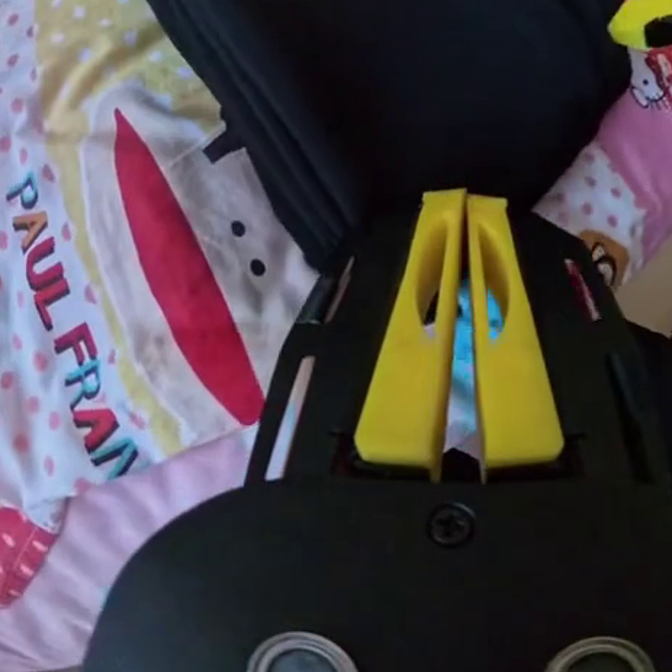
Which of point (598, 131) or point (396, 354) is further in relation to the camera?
point (598, 131)

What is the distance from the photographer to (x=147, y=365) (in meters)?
0.20

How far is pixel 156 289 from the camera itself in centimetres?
19.9

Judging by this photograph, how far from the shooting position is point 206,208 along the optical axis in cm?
20.1

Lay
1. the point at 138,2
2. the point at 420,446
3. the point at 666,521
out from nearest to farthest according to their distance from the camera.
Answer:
the point at 666,521 < the point at 420,446 < the point at 138,2

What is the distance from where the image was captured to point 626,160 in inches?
8.63

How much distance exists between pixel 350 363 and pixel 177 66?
20.8cm

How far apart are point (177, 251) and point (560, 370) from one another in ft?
0.60

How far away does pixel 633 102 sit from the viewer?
218mm

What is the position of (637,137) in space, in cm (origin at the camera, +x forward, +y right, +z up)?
(22.0, 22.1, 13.9)

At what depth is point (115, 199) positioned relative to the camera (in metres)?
0.19

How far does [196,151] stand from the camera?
19.9 centimetres

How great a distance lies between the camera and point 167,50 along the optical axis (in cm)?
19.2

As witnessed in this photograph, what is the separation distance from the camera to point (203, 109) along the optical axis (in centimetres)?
19.8

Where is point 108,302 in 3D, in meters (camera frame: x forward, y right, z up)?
(0.197, -0.114, 0.009)

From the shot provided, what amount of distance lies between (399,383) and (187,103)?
0.20 meters

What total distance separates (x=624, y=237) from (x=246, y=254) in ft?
0.80

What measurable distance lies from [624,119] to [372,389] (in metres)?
0.29

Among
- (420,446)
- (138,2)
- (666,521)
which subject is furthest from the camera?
(138,2)

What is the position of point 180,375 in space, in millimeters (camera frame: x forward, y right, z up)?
(204, -76, -22)

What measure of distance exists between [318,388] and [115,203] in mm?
172

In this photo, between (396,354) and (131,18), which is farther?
(131,18)
